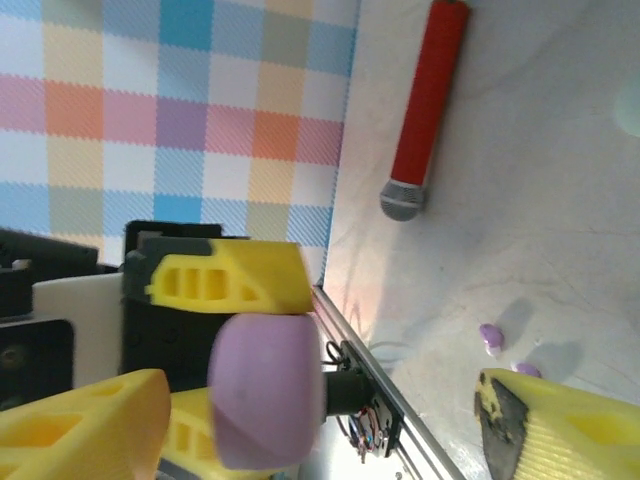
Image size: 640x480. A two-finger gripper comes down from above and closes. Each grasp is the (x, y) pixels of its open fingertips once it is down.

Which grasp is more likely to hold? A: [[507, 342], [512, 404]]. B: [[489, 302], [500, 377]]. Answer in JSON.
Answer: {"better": "B", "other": "slips"}

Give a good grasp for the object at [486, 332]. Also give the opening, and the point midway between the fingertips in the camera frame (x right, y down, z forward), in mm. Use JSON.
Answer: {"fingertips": [[478, 334], [514, 339]], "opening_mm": 44, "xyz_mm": [155, 82, 337]}

